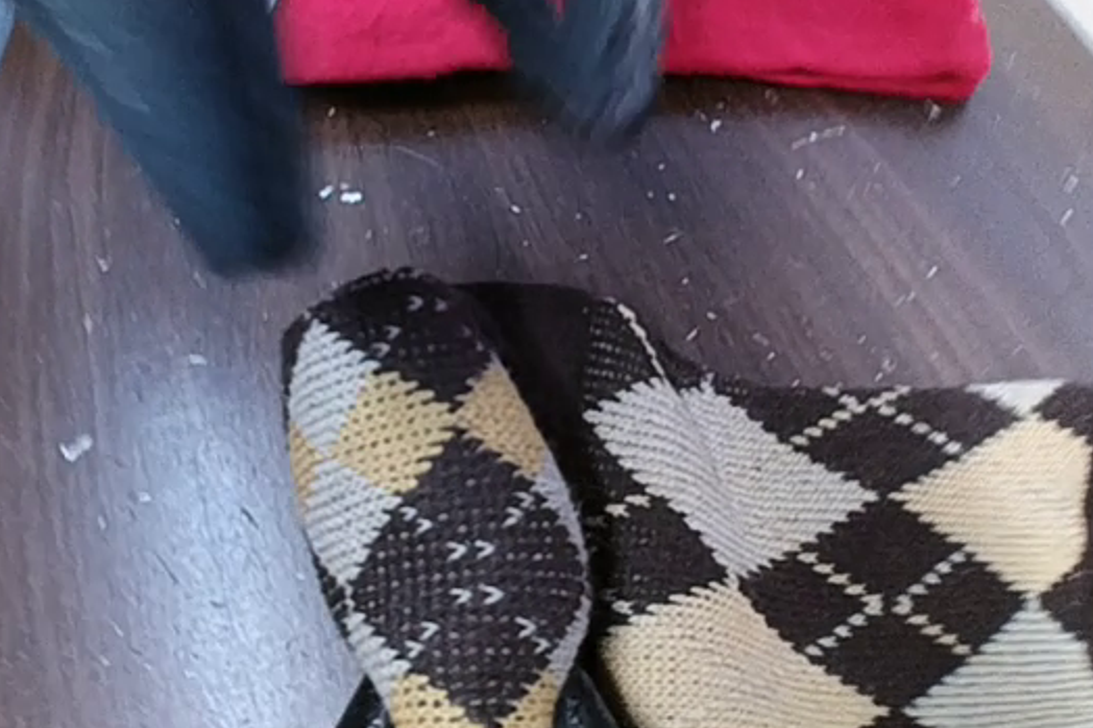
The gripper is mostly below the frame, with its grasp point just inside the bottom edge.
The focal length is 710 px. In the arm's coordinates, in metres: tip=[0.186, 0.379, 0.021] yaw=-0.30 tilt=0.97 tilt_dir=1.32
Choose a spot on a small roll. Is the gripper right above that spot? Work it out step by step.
Small roll: pixel (457, 530)
Spot straight below the gripper: (478, 696)
Offset right in the image ≈ 0.001 m
Offset up in the image ≈ 0.018 m
Image right, in the arm's axes = (cos(yaw), sin(yaw)) = (cos(-0.30), sin(-0.30)) = (0.955, -0.296)
Image up, in the arm's axes = (-sin(yaw), cos(yaw)) = (0.296, 0.955)
Move = offset right * image right + offset up * image up = 0.001 * (0.955, -0.296) + 0.018 * (0.296, 0.955) = (0.006, 0.017) m
Target = tip + move = (0.186, 0.379) + (0.006, 0.017) = (0.192, 0.396) m
Distance to move = sqrt(0.006^2 + 0.017^2) = 0.018 m
Lined up (within 0.02 m)? 0.018 < 0.02, so yes
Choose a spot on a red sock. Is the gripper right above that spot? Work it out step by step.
Red sock: pixel (770, 9)
Spot straight below the gripper: (478, 696)
Offset right in the image ≈ 0.088 m
Offset up in the image ≈ 0.165 m
Image right, in the arm's axes = (cos(yaw), sin(yaw)) = (cos(-0.30), sin(-0.30)) = (0.955, -0.296)
Image up, in the arm's axes = (-sin(yaw), cos(yaw)) = (0.296, 0.955)
Move = offset right * image right + offset up * image up = 0.088 * (0.955, -0.296) + 0.165 * (0.296, 0.955) = (0.133, 0.132) m
Target = tip + move = (0.186, 0.379) + (0.133, 0.132) = (0.319, 0.511) m
Distance to move = sqrt(0.133^2 + 0.132^2) = 0.187 m
Lined up (within 0.02 m)? 0.187 >= 0.02, so no
